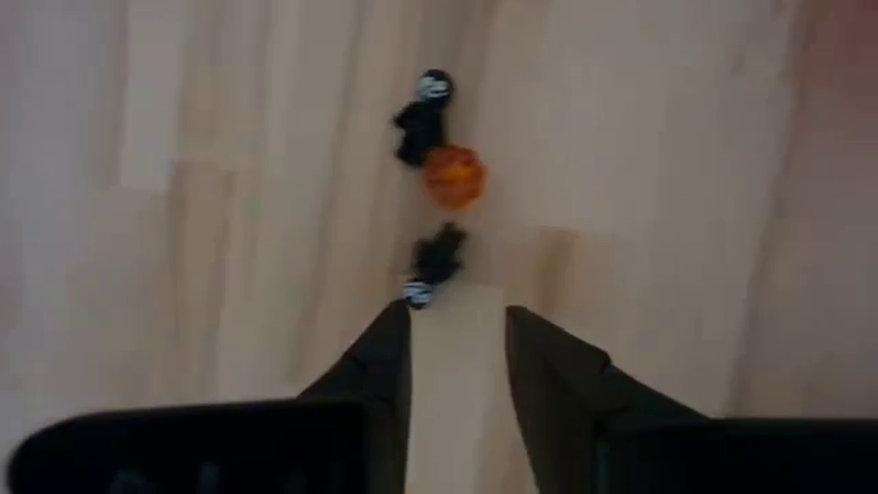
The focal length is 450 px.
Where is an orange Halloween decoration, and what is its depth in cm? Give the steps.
Pixel: (456, 172)
Endpoints: (422, 173), (485, 183)
Apparent size = sqrt((485 - 422)**2 + (183 - 173)**2) = 64 px
True size ~ 2.4 cm
Depth = focal length * true size / apparent size = 450 * 2.4 / 64 = 16.9 cm
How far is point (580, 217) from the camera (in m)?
0.17
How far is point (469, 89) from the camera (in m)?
0.17
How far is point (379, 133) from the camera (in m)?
0.17
